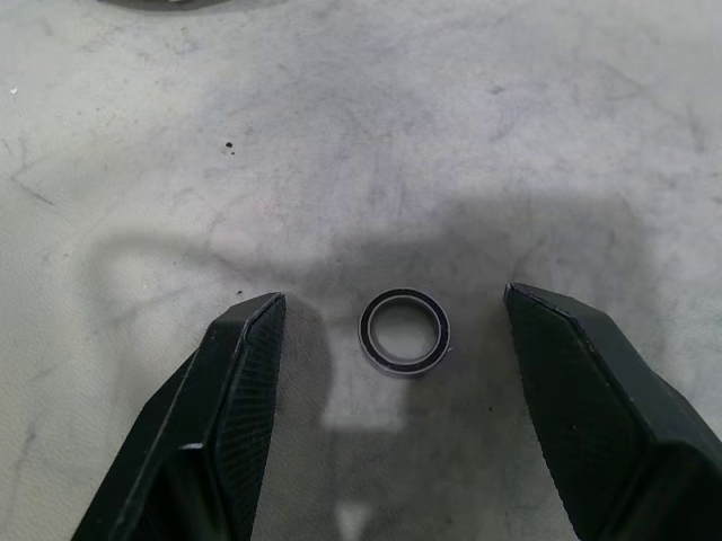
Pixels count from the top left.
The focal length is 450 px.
From this vantage point, how far off is the surface at (49, 260)?
~0.108 meters

Is the surface at (375, 371) more remote from the camera than the surface at (546, 133)?
no

Estimate the camera's range to the surface at (389, 269).
~0.106 meters

Need the closer of the surface at (710, 255) and the surface at (270, 79) to the camera.
the surface at (710, 255)

please estimate depth for the surface at (197, 285)
~0.105 meters

The surface at (546, 133) is how far from the surface at (389, 269)?
~0.060 meters

